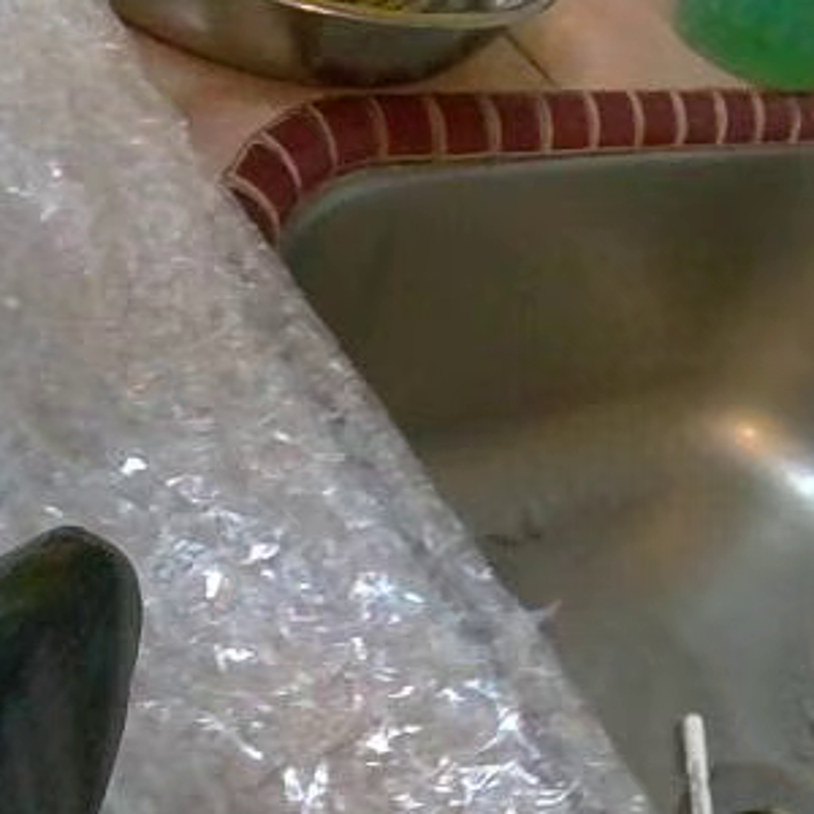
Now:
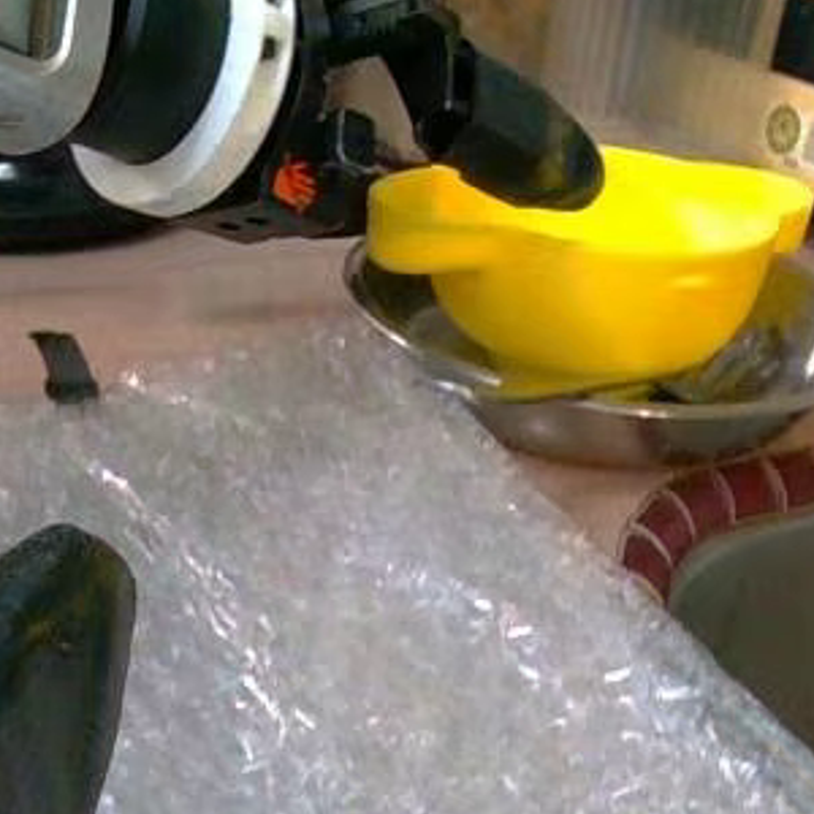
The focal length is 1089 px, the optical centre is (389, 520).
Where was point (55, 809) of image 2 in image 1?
on the gripper
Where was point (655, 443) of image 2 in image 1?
[306, 50]
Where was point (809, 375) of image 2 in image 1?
[494, 5]
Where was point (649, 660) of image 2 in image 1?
[209, 253]
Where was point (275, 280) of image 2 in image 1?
out of view
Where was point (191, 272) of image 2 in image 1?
out of view
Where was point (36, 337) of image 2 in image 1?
out of view
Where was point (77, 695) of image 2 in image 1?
on the gripper
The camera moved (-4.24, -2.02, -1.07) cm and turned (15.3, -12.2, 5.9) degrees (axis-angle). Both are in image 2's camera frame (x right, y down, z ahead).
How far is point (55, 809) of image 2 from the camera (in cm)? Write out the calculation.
Same point in image 1: it moves with the camera, so can't triangulate
Depth ≈ 7.9 cm
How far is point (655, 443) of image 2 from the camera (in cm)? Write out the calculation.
Same point in image 1: (306, 50)
Lens distortion: small
With the camera's turn undone = (306, 50) rotated by (-15.3, 12.2, -5.9) degrees = (507, 364)
Shift in x = 507 − 655 = -148 px
Pixels from centre = 507 − 389 = 118 px
Depth = (focal length × move right − pixels from centre × move ahead) ÷ shift = (1089 × (-4.24) − 118 × (-1.07)) ÷ (-148) = (-4617.36 − (-126.26)) ÷ (-148) = -4491.1 ÷ (-148) = 30.3 cm
